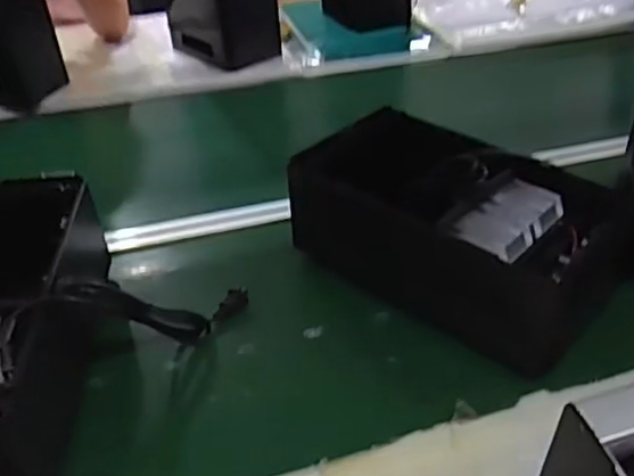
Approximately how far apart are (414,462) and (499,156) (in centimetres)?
37.6

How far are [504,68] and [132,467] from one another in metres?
1.564

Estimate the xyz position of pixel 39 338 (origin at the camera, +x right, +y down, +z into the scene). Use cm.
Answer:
(-23.5, 8.9, 58.5)

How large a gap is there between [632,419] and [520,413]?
18.3cm

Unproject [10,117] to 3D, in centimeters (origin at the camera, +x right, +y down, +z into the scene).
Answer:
(-50.8, -19.2, 120.6)

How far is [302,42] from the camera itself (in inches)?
59.10

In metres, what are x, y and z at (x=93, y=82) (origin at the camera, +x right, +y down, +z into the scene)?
(-0.400, -0.272, 1.304)

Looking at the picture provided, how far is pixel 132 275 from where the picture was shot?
852 mm

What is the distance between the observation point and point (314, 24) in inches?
61.75

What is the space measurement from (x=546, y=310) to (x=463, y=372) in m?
0.110

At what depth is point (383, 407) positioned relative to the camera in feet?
2.288

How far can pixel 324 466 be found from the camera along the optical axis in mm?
594

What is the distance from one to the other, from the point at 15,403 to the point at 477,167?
51.3cm

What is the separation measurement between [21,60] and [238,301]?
654 mm

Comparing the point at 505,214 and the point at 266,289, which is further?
the point at 266,289

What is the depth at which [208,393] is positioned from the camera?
0.706m

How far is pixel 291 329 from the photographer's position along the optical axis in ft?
2.531

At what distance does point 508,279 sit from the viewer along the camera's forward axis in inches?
26.65

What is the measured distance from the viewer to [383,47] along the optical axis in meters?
1.478
